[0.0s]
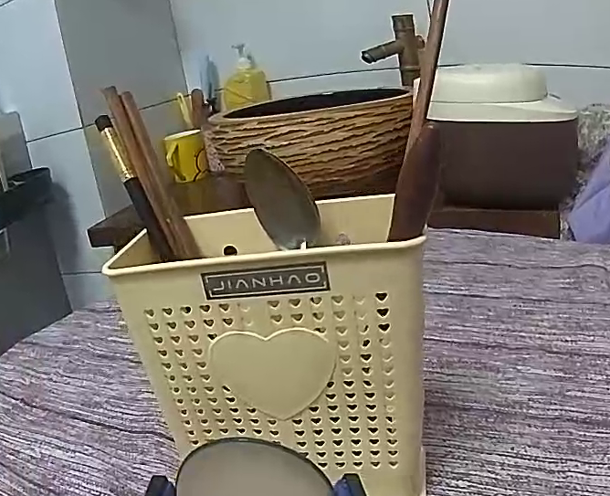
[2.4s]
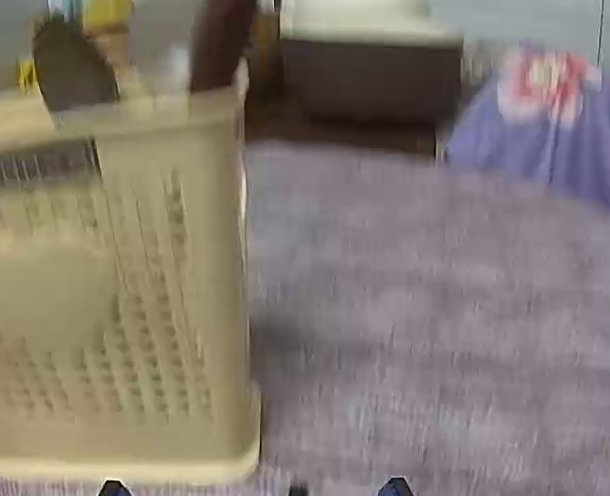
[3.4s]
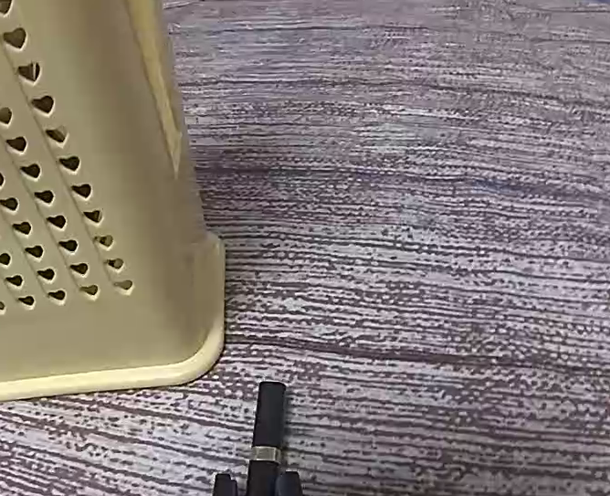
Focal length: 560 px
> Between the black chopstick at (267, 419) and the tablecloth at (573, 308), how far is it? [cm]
9.9
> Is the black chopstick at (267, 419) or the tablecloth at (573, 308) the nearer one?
black chopstick
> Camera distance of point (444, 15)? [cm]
35.1
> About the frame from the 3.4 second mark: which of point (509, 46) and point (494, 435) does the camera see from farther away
point (509, 46)
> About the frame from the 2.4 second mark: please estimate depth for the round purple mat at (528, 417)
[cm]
24.9
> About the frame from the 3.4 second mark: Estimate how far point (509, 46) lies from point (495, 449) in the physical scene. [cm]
25.5
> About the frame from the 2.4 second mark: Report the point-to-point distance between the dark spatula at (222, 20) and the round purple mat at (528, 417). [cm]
22.0
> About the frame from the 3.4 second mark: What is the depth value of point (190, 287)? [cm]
14.2
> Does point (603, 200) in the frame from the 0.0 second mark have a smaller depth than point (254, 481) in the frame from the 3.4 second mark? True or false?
False
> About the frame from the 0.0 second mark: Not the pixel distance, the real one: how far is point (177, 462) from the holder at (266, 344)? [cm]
14.5
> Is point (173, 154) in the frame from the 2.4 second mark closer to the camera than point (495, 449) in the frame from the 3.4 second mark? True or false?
False
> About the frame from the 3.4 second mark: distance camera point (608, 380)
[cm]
13.7
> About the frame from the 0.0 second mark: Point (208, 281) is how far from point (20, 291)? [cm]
93.1
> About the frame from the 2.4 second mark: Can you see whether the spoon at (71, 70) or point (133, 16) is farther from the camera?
point (133, 16)
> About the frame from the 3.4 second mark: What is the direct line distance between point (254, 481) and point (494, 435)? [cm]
6.1
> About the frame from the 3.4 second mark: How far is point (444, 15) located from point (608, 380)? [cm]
28.8
